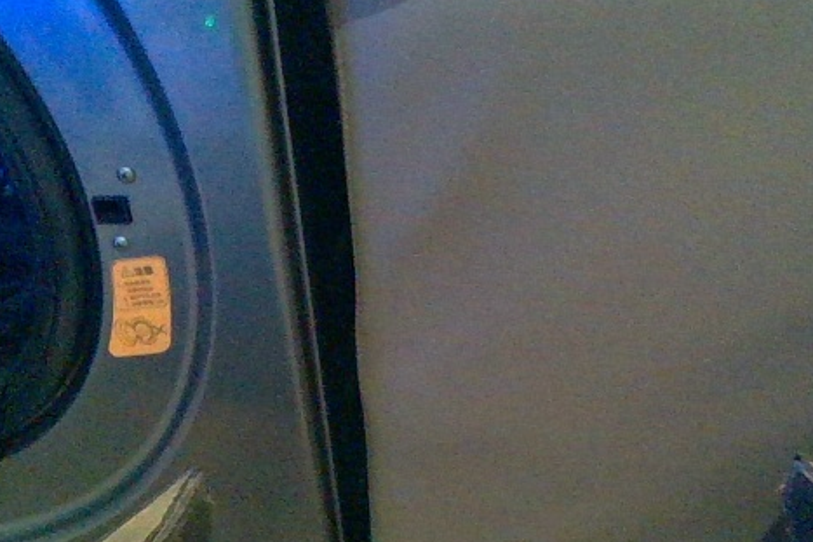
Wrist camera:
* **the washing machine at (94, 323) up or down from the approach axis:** down
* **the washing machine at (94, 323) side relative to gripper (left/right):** left
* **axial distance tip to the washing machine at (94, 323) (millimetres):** 267
